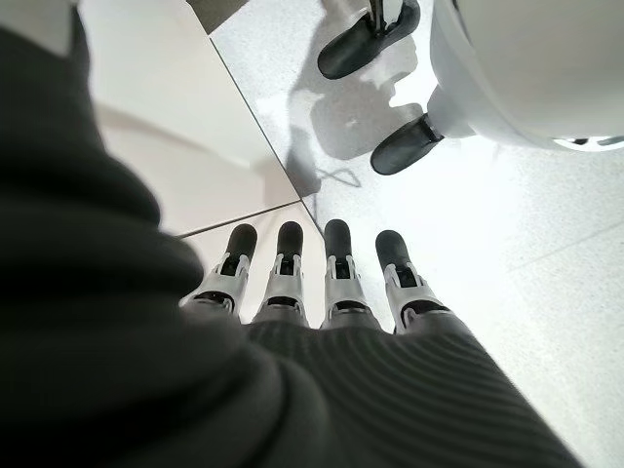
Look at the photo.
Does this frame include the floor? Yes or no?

yes

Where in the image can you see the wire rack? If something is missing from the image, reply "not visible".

not visible

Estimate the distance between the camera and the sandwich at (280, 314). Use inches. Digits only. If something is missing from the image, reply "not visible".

not visible

